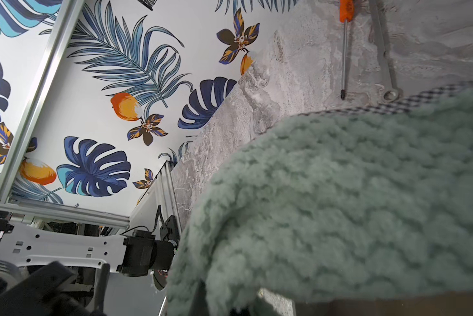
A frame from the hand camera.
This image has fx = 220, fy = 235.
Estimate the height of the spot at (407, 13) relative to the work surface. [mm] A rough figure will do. It's 0 millimetres up.
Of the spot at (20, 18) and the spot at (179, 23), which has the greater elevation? It's the spot at (20, 18).
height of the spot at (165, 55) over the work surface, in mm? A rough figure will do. Its height is 178 millimetres.
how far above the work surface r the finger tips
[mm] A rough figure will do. I'd estimate 265 millimetres.
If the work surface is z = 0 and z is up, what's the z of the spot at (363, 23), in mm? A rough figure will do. It's 0 millimetres up.
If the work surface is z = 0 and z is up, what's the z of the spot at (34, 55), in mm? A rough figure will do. Its height is 406 millimetres.
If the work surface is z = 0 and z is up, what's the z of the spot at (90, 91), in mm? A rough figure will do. It's 286 millimetres up.
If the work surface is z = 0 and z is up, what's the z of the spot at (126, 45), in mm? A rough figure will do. It's 261 millimetres up.
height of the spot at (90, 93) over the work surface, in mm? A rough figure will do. Its height is 284 millimetres.
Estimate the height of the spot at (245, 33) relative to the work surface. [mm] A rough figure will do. Its height is 33 millimetres.
